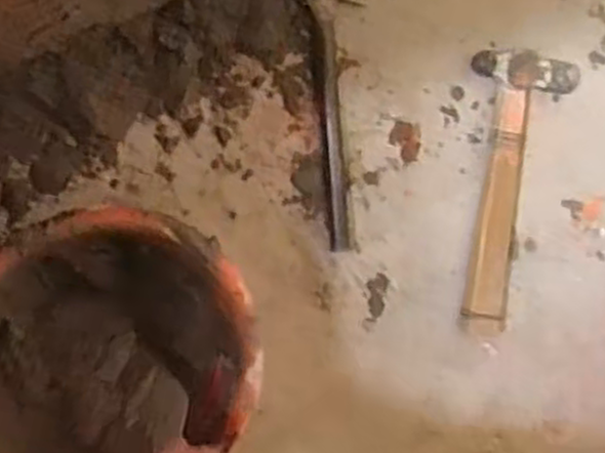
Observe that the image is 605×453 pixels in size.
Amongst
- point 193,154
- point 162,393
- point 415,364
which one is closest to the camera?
point 162,393

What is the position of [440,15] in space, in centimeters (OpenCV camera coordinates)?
(13.8, -21.1, 79.4)

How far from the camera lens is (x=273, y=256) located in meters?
0.800

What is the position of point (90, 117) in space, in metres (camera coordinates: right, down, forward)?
(-0.196, -0.101, 0.728)

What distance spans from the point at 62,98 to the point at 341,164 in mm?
272

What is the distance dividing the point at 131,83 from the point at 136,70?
0.013 m

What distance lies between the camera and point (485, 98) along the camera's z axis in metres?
0.812

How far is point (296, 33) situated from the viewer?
2.501 ft

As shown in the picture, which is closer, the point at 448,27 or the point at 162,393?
the point at 162,393

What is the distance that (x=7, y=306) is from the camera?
2.198 ft

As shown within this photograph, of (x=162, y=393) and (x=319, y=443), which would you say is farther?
(x=319, y=443)

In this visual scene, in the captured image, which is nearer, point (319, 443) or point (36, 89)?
point (36, 89)

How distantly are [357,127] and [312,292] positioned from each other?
17.2 centimetres

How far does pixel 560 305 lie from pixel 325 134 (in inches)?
12.63

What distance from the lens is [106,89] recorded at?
72.5 centimetres

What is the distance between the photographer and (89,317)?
0.698 m

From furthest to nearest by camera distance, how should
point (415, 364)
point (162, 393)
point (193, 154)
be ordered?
point (415, 364), point (193, 154), point (162, 393)

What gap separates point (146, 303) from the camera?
0.713 metres

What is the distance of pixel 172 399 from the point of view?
25.62 inches

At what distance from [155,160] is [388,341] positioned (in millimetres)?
303

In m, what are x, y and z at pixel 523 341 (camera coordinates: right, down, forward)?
(0.234, 0.122, 0.868)

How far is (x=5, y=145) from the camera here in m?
0.714

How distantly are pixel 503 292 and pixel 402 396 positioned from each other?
151 millimetres
